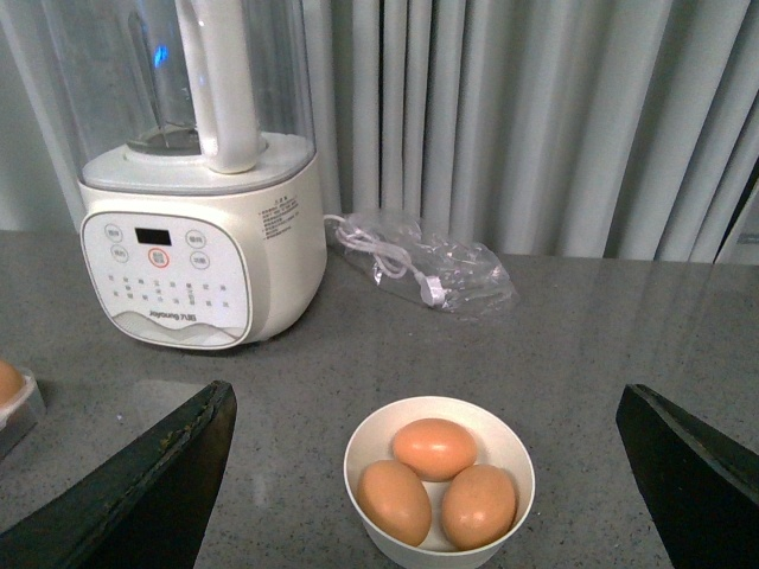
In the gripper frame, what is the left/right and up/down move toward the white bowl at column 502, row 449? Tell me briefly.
Move the gripper 74 millimetres right and 184 millimetres down.
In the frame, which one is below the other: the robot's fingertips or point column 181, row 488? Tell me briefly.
In the frame, point column 181, row 488 is below the robot's fingertips.
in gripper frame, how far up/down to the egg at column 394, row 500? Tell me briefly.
Shift 180 millimetres down.
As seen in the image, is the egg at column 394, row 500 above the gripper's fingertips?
No.
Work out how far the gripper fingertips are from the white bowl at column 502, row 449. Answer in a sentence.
Distance from the claw tips to the white bowl at column 502, row 449 is estimated at 247 millimetres.
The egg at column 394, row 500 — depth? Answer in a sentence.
The egg at column 394, row 500 appears at a camera distance of 282 millimetres.
